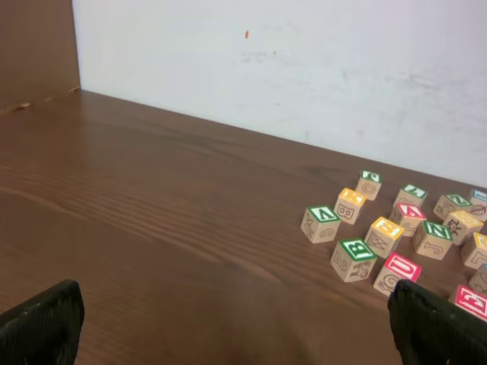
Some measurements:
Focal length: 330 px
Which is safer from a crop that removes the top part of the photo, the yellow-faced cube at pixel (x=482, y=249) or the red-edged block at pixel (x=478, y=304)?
The red-edged block
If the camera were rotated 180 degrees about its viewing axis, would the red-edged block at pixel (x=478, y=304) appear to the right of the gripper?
No
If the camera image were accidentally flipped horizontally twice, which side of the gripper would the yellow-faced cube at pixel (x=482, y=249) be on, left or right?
Right
